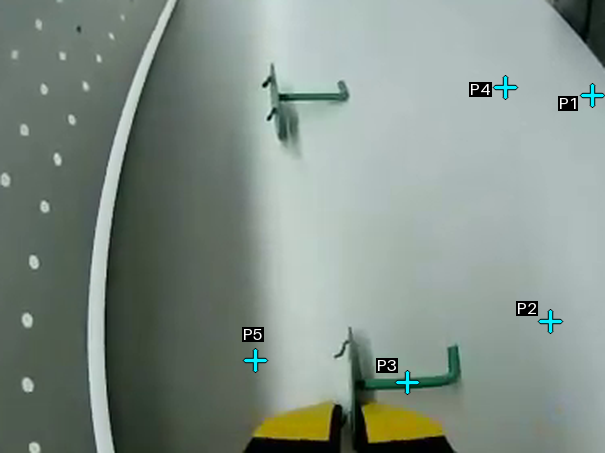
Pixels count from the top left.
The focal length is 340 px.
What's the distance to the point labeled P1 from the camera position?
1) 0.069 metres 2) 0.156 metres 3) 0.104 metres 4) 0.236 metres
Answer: 2
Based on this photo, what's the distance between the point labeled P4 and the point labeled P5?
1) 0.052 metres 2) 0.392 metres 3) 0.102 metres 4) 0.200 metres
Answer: 4
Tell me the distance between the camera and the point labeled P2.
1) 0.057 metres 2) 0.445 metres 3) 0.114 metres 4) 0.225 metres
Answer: 3
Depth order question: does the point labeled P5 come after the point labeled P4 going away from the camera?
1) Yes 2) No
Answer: 2
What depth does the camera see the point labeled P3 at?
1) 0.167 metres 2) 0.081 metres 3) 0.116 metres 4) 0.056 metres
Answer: 3
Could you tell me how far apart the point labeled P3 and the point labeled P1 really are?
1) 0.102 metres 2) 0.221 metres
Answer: 2
